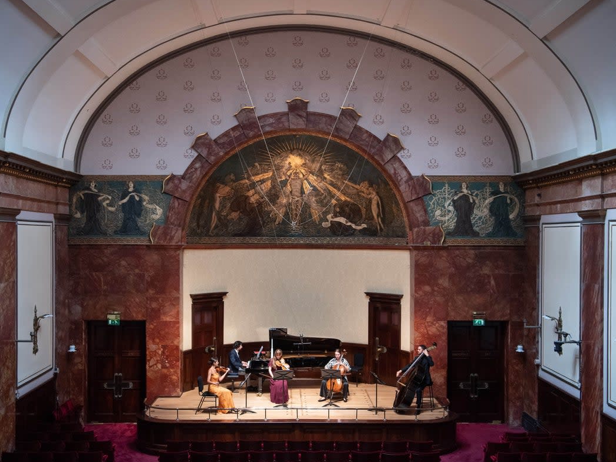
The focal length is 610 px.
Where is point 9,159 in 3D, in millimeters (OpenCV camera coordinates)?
(-6235, -1494, 12636)

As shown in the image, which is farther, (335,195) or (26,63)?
(335,195)

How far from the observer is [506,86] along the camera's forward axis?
15.2m

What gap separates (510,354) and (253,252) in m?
7.97

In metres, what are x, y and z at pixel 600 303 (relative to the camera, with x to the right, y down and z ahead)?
(5.94, 1.46, 12.32)

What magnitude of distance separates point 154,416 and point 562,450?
925cm

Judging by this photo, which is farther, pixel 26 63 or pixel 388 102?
pixel 388 102

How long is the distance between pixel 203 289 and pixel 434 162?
757 cm

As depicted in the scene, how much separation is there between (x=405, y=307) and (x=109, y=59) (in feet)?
33.5

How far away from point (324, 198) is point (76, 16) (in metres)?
8.20

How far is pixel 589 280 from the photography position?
1282cm

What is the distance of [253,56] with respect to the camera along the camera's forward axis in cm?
1634

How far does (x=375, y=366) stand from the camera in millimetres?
18347

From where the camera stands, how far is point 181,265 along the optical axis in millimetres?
16800

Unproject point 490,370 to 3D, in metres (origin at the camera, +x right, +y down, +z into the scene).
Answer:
(5.08, 3.89, 16.94)

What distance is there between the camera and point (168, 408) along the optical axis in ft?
48.6

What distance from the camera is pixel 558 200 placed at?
577 inches

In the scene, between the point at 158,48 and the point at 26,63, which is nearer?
the point at 26,63

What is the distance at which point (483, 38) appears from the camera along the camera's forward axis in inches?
550

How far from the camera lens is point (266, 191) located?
691 inches

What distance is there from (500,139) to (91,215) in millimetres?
11383
